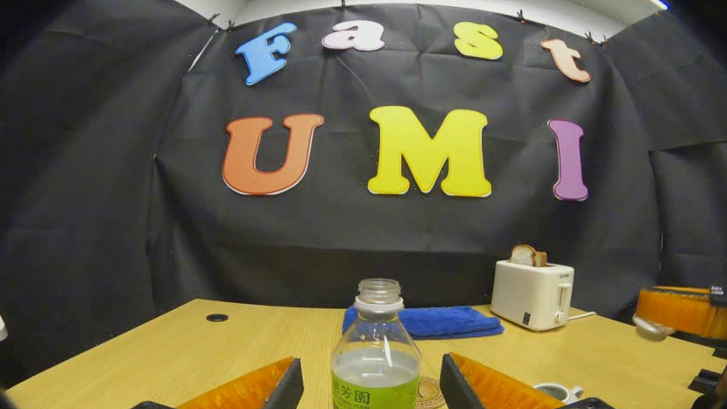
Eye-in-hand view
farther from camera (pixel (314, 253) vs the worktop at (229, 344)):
pixel (314, 253)
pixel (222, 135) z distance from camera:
755 millimetres
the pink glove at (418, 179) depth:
can't see any pink glove
